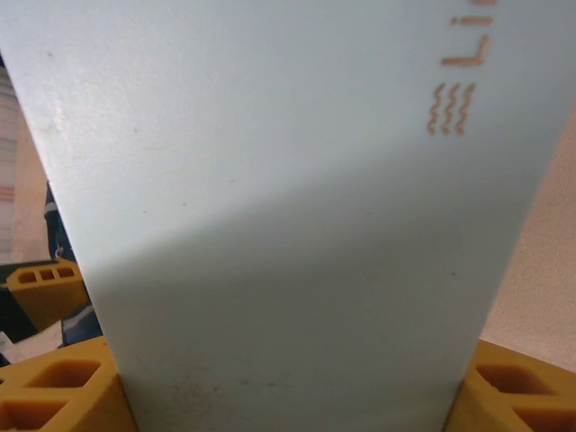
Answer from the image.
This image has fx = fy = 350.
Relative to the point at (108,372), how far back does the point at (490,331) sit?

0.12m

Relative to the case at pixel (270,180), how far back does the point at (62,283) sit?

0.19m

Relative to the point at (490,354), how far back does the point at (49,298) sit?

0.16m

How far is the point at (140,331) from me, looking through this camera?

0.06m

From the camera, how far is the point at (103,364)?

0.07m

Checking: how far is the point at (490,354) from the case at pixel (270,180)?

0.06m

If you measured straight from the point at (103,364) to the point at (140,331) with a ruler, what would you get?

0.02m

